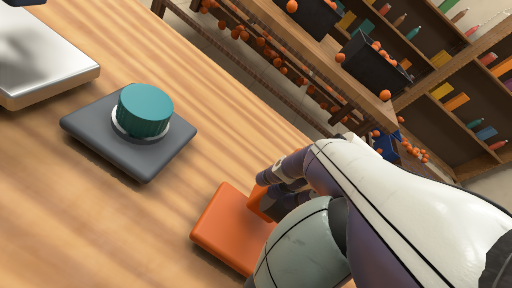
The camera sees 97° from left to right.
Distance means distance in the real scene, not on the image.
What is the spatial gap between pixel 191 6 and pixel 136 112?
109.15 inches

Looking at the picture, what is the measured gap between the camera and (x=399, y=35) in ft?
12.22

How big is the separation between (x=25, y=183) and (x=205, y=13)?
2.85 meters

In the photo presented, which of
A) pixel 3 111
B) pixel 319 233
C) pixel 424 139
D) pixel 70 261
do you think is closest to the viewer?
pixel 319 233

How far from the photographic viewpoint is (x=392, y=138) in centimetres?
322.6

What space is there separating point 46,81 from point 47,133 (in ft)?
0.27

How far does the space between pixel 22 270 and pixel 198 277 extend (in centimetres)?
21.8

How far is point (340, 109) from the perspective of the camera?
2810 millimetres

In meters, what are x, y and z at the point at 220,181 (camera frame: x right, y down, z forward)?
(-0.078, 0.082, 0.499)

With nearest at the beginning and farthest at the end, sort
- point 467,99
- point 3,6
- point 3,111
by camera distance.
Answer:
point 3,111, point 3,6, point 467,99

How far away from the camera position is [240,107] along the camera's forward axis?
0.70 m

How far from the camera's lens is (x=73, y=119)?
1.201 ft

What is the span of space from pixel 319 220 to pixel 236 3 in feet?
6.52

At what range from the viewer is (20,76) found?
0.34 meters

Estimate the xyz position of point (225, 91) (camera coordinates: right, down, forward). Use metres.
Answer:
(-0.093, -0.161, 0.701)

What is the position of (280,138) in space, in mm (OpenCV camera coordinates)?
(77, -17, 717)

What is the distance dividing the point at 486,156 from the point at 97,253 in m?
6.09

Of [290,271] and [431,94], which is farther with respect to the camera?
[431,94]

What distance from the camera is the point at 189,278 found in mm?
361

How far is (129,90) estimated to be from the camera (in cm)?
37.9

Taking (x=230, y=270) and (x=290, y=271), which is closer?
(x=290, y=271)

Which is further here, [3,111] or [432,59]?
[432,59]

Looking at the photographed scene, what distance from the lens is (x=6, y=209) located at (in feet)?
0.96
